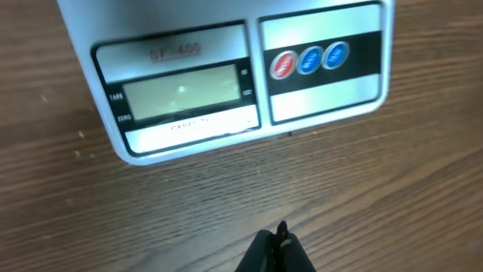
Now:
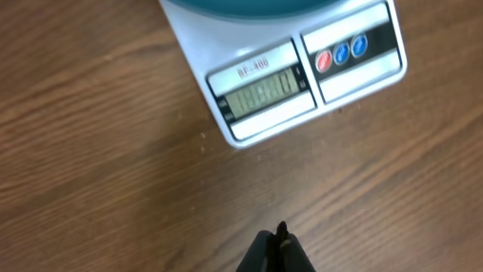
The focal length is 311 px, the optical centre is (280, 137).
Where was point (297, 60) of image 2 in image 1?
[246, 56]
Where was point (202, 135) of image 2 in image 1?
[79, 133]
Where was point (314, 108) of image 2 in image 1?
[257, 127]
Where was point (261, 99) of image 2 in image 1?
[180, 101]
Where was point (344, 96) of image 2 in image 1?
[300, 119]
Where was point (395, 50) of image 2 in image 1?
[377, 71]
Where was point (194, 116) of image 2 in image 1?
[70, 104]
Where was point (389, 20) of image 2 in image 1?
[379, 29]
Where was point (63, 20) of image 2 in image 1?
out of view
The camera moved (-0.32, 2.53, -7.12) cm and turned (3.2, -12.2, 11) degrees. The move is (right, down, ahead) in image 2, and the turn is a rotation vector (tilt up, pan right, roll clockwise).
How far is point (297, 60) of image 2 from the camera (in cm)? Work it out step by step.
Match in image 1: (246, 56)
Lens distortion: small
Corrected for the turn = (246, 56) rotated by (-3.2, 12.2, -11) degrees = (299, 76)
Shift in y = 76 - 60 = 16 px
Pixels from centre = 76 - 137 = -61 px
Depth = (focal length * move down - pixels from centre * move ahead) / shift = (311 * 2.53 - (-61) * (-7.12)) / 16 = (786.83 - 434.32) / 16 = 352.51 / 16 = 22.0 cm
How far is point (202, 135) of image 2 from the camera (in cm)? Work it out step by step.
Match in image 1: (79, 133)
Lens distortion: small
Corrected for the turn = (79, 133) rotated by (-3.2, 12.2, -11) degrees = (166, 179)
Shift in y = 179 - 135 = 44 px
Pixels from centre = 179 - 137 = 42 px
Depth = (focal length * move down - pixels from centre * move ahead) / shift = (311 * 2.53 - 42 * (-7.12)) / 44 = (786.83 - (-299.04)) / 44 = 1085.87 / 44 = 24.7 cm
